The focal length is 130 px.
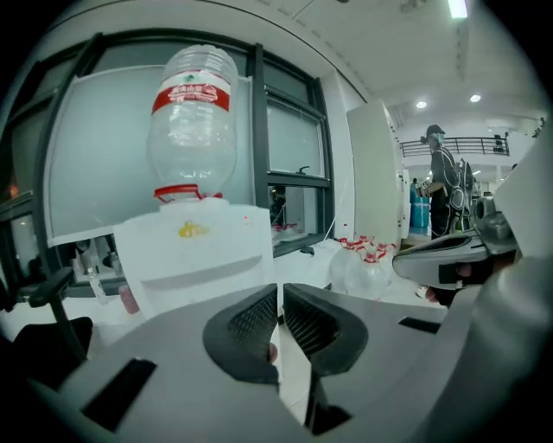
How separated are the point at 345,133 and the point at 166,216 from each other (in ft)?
5.30

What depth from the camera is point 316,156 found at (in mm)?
1321

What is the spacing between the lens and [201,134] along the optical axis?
0.704ft

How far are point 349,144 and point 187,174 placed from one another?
148.1cm

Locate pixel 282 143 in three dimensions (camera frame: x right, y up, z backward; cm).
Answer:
(4.5, 68.6, -104.9)

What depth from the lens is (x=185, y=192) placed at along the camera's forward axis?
22.5cm

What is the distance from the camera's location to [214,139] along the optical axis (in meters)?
0.24

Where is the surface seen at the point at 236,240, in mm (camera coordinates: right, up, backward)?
(-77, -36, -234)

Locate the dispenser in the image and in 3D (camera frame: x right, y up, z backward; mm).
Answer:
[193, 252], at (-140, -53, -192)

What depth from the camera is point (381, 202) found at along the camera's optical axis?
997mm

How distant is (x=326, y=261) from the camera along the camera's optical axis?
1.01 meters

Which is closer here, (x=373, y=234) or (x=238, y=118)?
(x=238, y=118)

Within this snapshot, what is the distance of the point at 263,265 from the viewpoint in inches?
11.02

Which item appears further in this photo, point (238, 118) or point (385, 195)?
point (385, 195)

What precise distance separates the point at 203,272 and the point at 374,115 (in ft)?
5.39

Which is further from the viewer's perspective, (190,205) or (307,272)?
(307,272)

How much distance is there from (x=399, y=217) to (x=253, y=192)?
1235 millimetres

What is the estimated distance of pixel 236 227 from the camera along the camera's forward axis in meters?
0.23
